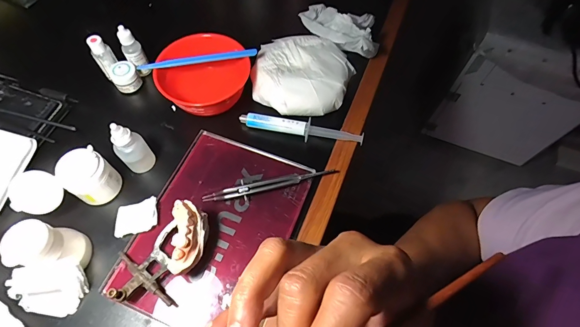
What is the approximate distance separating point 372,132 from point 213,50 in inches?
42.15

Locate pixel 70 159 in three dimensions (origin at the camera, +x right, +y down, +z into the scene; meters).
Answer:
(-0.216, -0.003, 0.323)

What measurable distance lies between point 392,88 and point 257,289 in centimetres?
114.8

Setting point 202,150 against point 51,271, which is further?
point 202,150

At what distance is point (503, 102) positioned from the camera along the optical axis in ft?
3.341

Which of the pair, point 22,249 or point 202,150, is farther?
point 202,150

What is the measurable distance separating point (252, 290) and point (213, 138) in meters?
0.266

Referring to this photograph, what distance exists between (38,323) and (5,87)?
11.33 inches

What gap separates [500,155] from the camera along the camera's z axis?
1.211m

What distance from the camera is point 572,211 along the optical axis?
0.262 m

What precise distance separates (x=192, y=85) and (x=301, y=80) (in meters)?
0.139

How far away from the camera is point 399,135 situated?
132.4 centimetres

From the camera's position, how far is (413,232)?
32.7 centimetres

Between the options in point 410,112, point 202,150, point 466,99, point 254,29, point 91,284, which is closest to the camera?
point 91,284

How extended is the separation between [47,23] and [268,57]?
368 mm

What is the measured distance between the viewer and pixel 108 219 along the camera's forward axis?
0.355 meters

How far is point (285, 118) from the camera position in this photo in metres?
0.395

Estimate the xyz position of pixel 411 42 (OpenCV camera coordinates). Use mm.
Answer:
(347, -346, 939)

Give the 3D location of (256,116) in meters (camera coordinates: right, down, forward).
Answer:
(-0.041, -0.057, 0.398)

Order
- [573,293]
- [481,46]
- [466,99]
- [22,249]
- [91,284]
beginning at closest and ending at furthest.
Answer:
[573,293], [22,249], [91,284], [481,46], [466,99]

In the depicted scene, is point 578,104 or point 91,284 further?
point 578,104

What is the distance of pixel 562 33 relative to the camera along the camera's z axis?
0.766 m

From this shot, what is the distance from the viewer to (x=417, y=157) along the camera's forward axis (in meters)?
1.350
